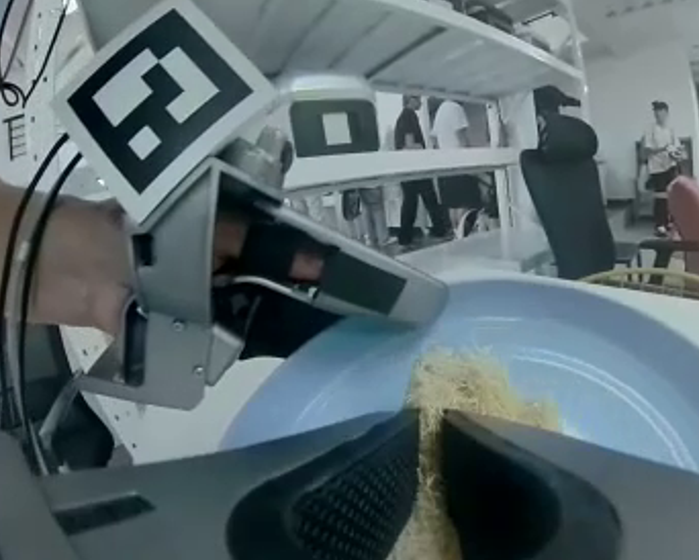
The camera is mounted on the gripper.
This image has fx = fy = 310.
Tell me the distance from the camera to the point at (622, 21). Reply in plain English.
Answer: The camera is 204.0 cm from the point at (622, 21).
Tell me the distance from the viewpoint to the point at (632, 164). Reply in plain English.
Answer: It's 315.9 cm away.
Range to the point at (285, 58)? Reply in plain English.
Answer: Its depth is about 91.2 cm.
Tell me how far it is between the point at (514, 252) and the point at (285, 58). Reply in plain English.
Answer: Around 114.0 cm, point to point.
Say the depth of the point at (514, 252). Reply in plain English.
Answer: Around 117.5 cm.
Tell me the distance from the camera to the point at (695, 321). Reply in plain English.
Answer: It's 20.3 cm away.
